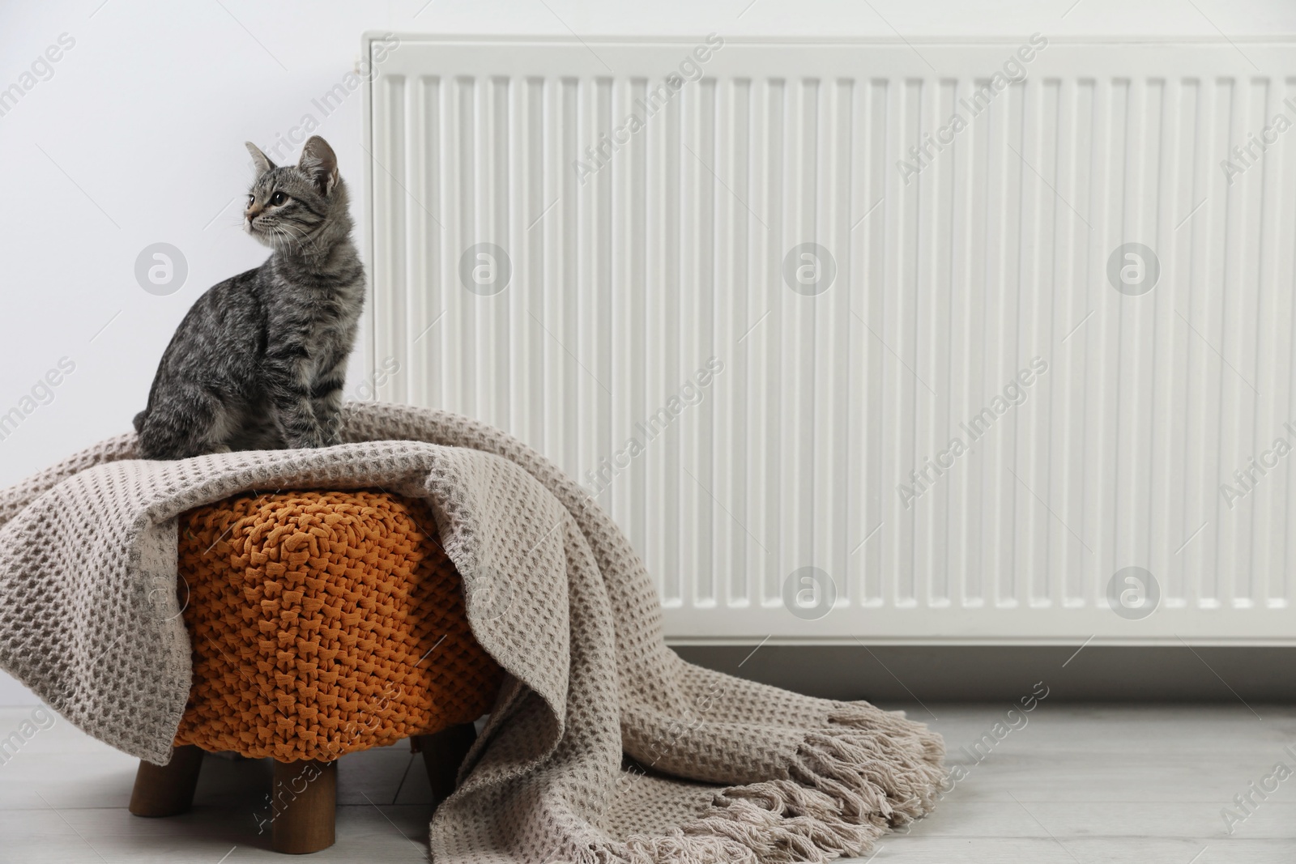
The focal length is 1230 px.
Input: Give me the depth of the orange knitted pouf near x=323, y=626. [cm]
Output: That's 112.8 centimetres.
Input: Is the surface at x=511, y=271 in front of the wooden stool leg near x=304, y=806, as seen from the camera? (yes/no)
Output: No.
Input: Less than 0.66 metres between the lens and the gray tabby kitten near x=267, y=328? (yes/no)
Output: No.
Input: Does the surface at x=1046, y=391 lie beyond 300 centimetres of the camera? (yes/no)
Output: No.
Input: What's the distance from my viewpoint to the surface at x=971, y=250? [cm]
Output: I'd say 158.6 centimetres.
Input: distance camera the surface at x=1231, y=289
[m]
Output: It's about 1.580 metres away.
